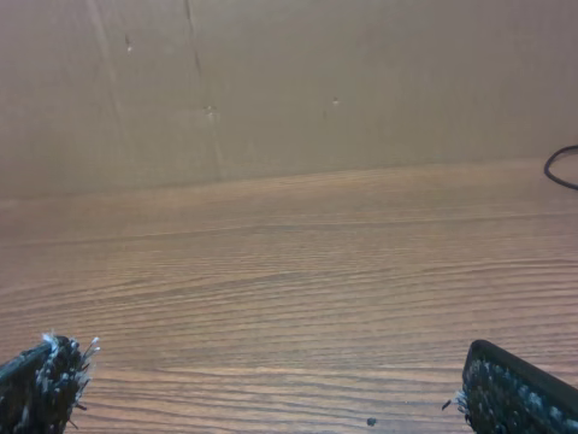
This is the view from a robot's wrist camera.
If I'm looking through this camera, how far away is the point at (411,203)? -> 20.4 inches
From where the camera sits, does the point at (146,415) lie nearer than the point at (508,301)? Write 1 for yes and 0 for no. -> 1
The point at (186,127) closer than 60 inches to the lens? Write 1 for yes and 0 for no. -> 1
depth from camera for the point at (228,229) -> 20.0 inches
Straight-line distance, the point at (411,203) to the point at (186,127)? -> 14.2 inches
